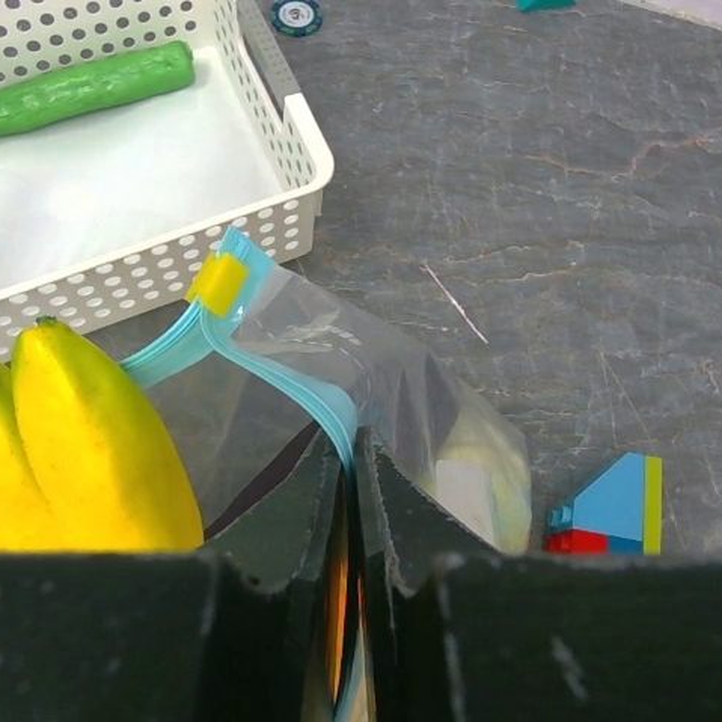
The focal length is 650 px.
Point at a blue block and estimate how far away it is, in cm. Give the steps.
Position in the image: (618, 505)
Endpoints: (564, 503), (663, 503)
Span in pixels = 663 - 564 = 99 px
Real span ≈ 5.4 cm
Depth = focal length × real span / span in pixels = 650 × 5.4 / 99 = 35.5 cm
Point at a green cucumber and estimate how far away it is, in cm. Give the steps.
Position in the image: (21, 97)
Endpoints: (3, 88), (15, 134)
Span in pixels = √((15 - 3)² + (134 - 88)²) = 48 px
Real span ≈ 3.0 cm
Depth = focal length × real span / span in pixels = 650 × 3.0 / 48 = 40.6 cm
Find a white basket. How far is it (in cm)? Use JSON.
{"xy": [285, 196], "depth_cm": 34.4}
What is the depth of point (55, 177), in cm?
43.0
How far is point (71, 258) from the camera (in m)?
0.411
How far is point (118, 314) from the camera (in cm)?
38.8
